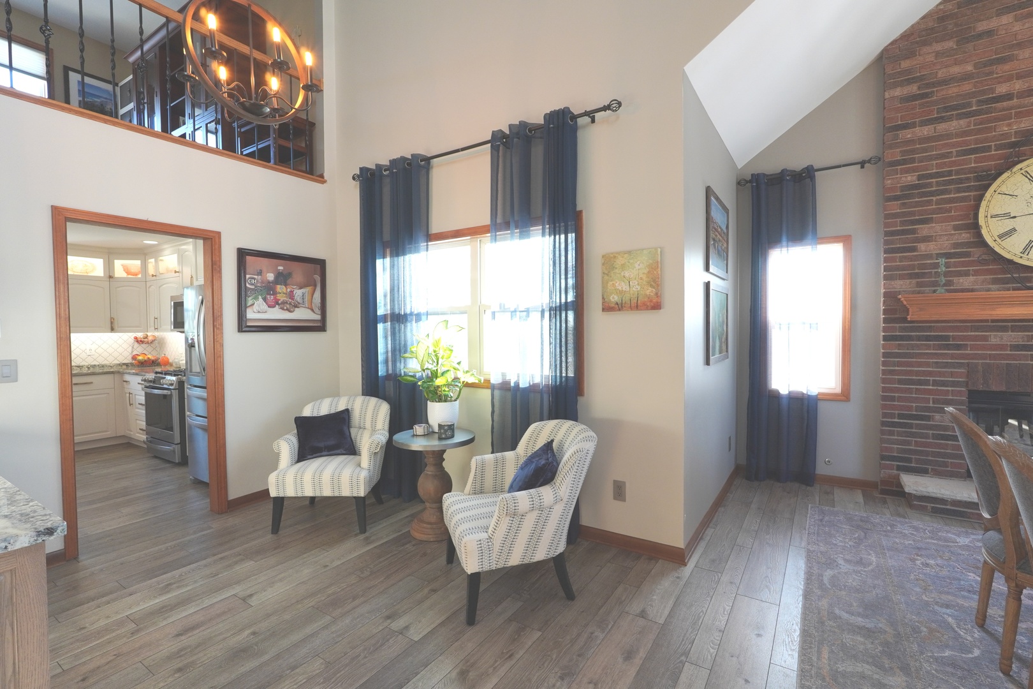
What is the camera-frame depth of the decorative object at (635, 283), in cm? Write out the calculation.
Edge pixels: (631, 250), (631, 310)
Real span across the view ~ 36.0 cm
Apparent span = 310 - 250 = 60 px
Focal length ~ 460 px
Depth = focal length * real span / apparent span = 460 * 36.0 / 60 = 276.0 cm
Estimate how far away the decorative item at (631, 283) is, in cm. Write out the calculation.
Edge pixels: (631, 250), (631, 310)
Real span across the view ~ 36.0 cm
Apparent span = 310 - 250 = 60 px
Depth = focal length * real span / apparent span = 460 * 36.0 / 60 = 276.0 cm
